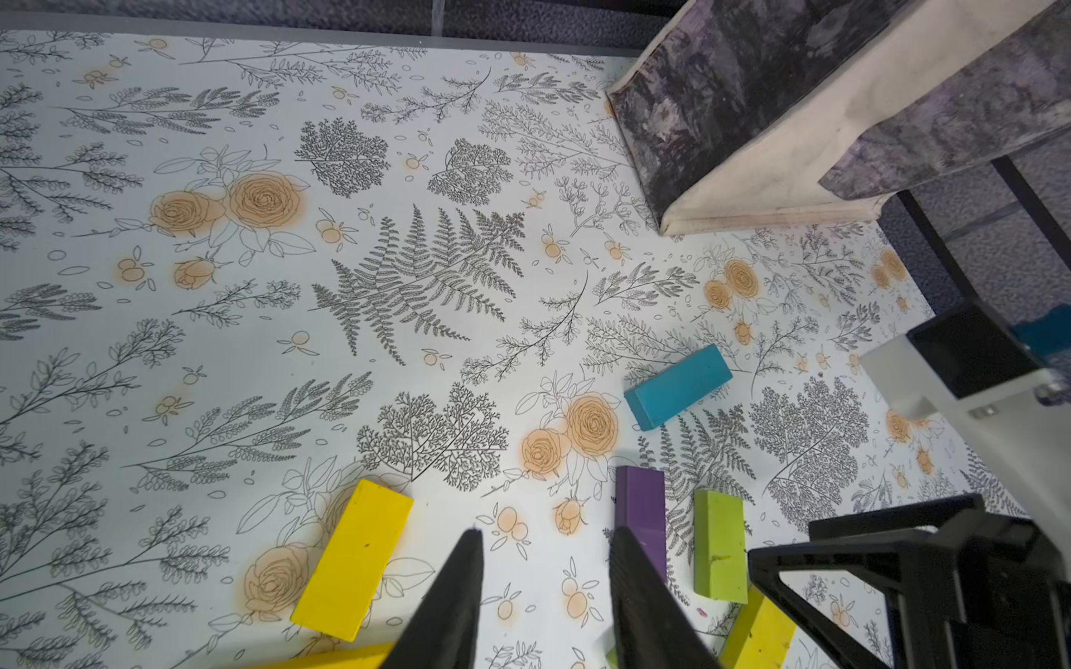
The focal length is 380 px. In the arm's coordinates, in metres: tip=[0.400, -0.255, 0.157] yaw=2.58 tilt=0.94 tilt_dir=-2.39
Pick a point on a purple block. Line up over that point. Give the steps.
Purple block: pixel (641, 484)
Going straight down, the gripper lands at: (460, 530)
Gap right in the image ≈ 0.110 m
Gap up in the image ≈ 0.023 m
Image right, in the arm's axes = (cos(yaw), sin(yaw)) = (cos(2.58), sin(2.58)) = (-0.846, 0.533)
Image up, in the arm's axes = (-sin(yaw), cos(yaw)) = (-0.533, -0.846)
Move = gap right * image right + gap up * image up = 0.110 * (-0.846, 0.533) + 0.023 * (-0.533, -0.846) = (-0.105, 0.039) m
Goal = tip + move = (0.400, -0.255) + (-0.105, 0.039) = (0.295, -0.216) m
Distance to move = sqrt((-0.105)^2 + 0.039^2) = 0.112 m
Already lined up (within 0.02 m)? 0.112 >= 0.02, so no
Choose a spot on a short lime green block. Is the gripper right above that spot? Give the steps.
Short lime green block: pixel (719, 509)
Going straight down, the gripper lands at: (460, 530)
Gap right in the image ≈ 0.170 m
Gap up in the image ≈ 0.009 m
Image right, in the arm's axes = (cos(yaw), sin(yaw)) = (cos(2.58), sin(2.58)) = (-0.846, 0.533)
Image up, in the arm's axes = (-sin(yaw), cos(yaw)) = (-0.533, -0.846)
Move = gap right * image right + gap up * image up = 0.170 * (-0.846, 0.533) + 0.009 * (-0.533, -0.846) = (-0.149, 0.083) m
Goal = tip + move = (0.400, -0.255) + (-0.149, 0.083) = (0.251, -0.172) m
Distance to move = sqrt((-0.149)^2 + 0.083^2) = 0.171 m
Lined up (within 0.02 m)? 0.171 >= 0.02, so no
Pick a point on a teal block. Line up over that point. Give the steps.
Teal block: pixel (667, 393)
Going straight down, the gripper lands at: (460, 530)
Gap right in the image ≈ 0.138 m
Gap up in the image ≈ 0.081 m
Image right, in the arm's axes = (cos(yaw), sin(yaw)) = (cos(2.58), sin(2.58)) = (-0.846, 0.533)
Image up, in the arm's axes = (-sin(yaw), cos(yaw)) = (-0.533, -0.846)
Move = gap right * image right + gap up * image up = 0.138 * (-0.846, 0.533) + 0.081 * (-0.533, -0.846) = (-0.160, 0.005) m
Goal = tip + move = (0.400, -0.255) + (-0.160, 0.005) = (0.240, -0.250) m
Distance to move = sqrt((-0.160)^2 + 0.005^2) = 0.160 m
Already lined up (within 0.02 m)? 0.160 >= 0.02, so no
